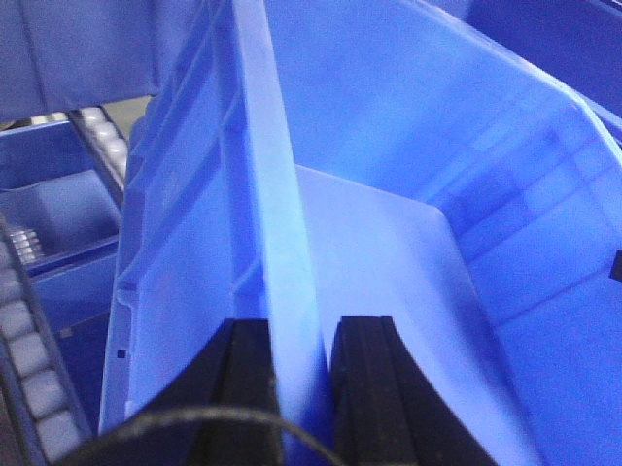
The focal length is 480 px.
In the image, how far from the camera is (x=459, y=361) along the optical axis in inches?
15.11

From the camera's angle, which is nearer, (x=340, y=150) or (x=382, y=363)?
(x=382, y=363)

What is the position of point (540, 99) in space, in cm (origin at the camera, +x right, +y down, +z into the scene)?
(19.8, -9.2, 39.8)

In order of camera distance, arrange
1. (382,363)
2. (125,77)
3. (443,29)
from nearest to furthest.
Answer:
(382,363), (443,29), (125,77)

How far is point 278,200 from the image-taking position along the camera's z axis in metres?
0.115

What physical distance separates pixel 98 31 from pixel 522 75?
14.74 inches

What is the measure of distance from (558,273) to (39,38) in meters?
0.485

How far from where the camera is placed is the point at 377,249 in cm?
40.4

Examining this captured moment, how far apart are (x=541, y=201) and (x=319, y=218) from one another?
0.621 ft

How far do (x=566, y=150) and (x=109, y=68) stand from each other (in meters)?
0.426

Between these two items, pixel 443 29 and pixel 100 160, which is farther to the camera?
pixel 100 160

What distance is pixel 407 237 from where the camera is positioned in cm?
43.9

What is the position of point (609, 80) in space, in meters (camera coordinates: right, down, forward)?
(0.458, -0.195, 0.716)

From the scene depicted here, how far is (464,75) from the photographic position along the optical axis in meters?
0.366

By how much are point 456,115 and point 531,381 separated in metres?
0.224

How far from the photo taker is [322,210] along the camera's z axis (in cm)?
39.4

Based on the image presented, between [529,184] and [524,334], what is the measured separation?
0.128 m

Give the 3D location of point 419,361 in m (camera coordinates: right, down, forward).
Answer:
(0.091, 0.114, 0.367)

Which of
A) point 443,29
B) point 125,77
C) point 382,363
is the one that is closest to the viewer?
point 382,363

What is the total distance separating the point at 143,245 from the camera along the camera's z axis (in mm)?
276

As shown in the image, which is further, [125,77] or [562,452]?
[125,77]

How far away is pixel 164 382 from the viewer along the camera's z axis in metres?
0.210

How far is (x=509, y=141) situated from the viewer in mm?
432
